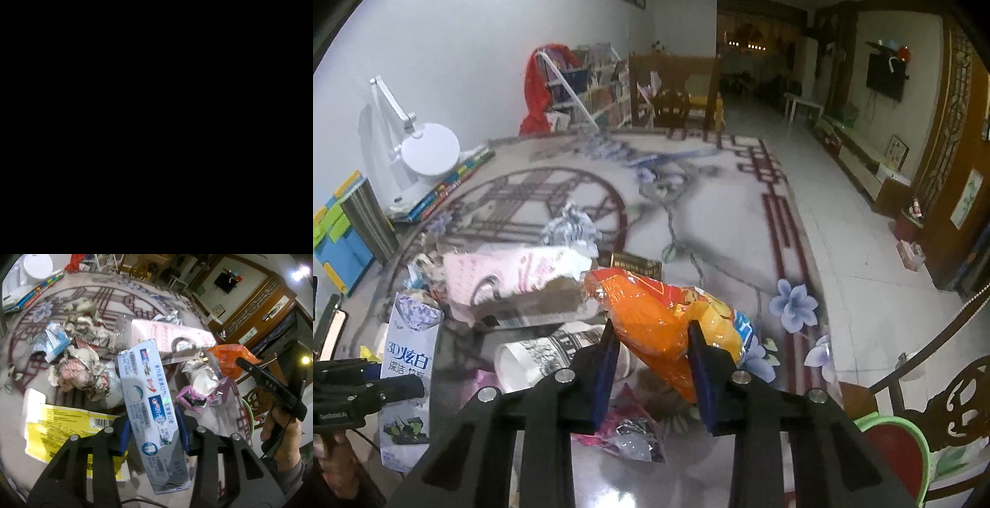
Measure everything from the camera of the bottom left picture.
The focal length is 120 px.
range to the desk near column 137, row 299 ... 34.4 centimetres
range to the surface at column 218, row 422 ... 22.9 centimetres
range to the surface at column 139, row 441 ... 9.1 centimetres
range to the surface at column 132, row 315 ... 28.1 centimetres
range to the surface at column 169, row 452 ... 8.5 centimetres
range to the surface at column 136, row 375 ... 10.3 centimetres
